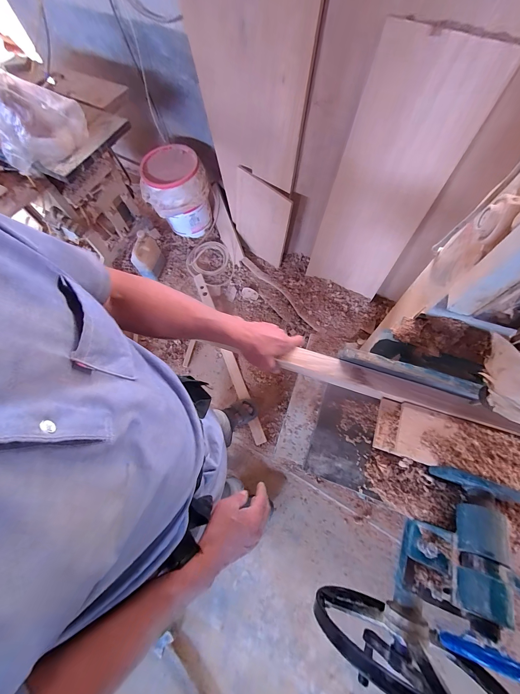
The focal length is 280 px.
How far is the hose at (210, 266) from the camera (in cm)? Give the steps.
Endpoints: (186, 264), (234, 265)
Actual span ≈ 28.3 cm
Span in pixels = √((234 - 186)² + (265 - 264)²) = 48 px
Depth = focal length × actual span / span in pixels = 280 × 28.3 / 48 = 165.1 cm
